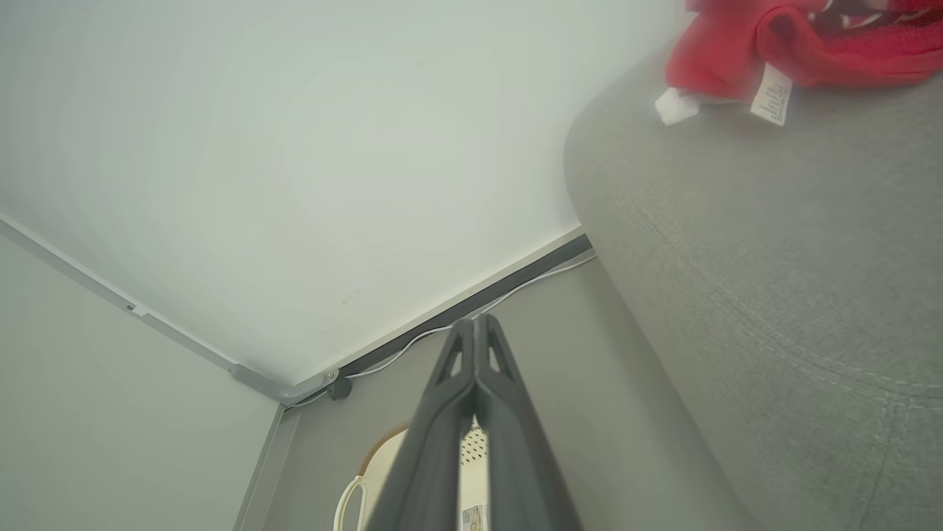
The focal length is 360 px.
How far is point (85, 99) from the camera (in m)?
0.576
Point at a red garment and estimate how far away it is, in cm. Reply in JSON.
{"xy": [836, 43], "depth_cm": 19.7}
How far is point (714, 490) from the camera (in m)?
0.424
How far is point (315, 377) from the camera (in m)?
1.055
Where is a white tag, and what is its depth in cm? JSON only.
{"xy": [770, 102], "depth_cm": 22.3}
